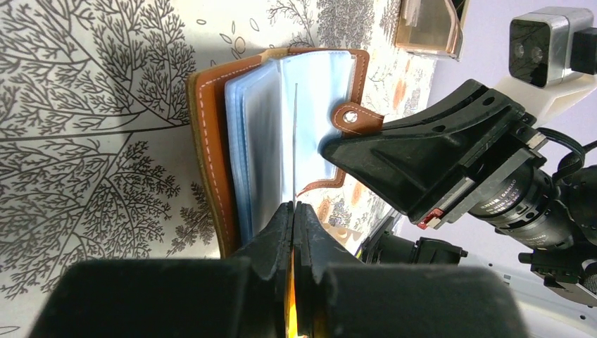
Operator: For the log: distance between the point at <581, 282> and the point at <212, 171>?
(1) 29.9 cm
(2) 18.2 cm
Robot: 1
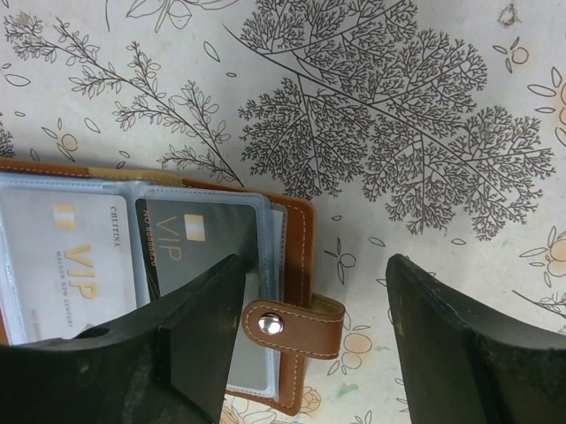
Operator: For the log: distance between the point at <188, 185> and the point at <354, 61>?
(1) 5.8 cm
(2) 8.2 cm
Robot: 2
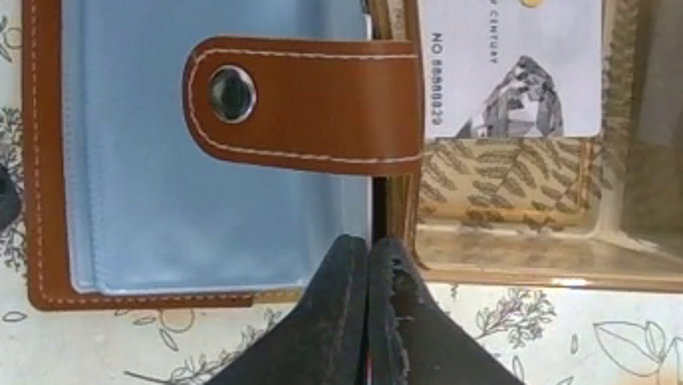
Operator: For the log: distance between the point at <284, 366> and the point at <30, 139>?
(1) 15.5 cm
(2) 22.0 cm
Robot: 1
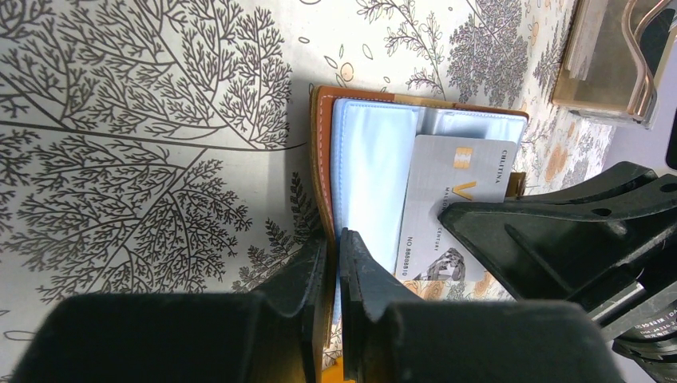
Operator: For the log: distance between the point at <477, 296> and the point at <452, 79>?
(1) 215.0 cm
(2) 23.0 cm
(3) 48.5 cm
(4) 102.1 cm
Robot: 2
